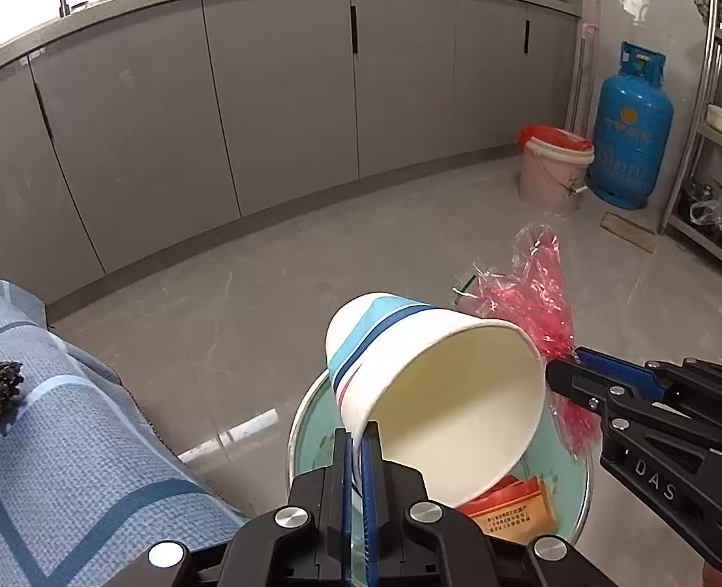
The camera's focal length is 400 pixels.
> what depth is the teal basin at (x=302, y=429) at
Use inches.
10.1 inches
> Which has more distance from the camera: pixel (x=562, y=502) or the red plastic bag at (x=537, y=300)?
Pixel (x=562, y=502)
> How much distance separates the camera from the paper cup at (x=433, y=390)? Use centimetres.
15.2 centimetres
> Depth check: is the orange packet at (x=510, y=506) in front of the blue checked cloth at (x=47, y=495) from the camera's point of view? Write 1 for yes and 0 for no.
0
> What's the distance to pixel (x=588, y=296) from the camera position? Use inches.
38.0 inches
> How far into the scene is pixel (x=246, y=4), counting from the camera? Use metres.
0.769 metres
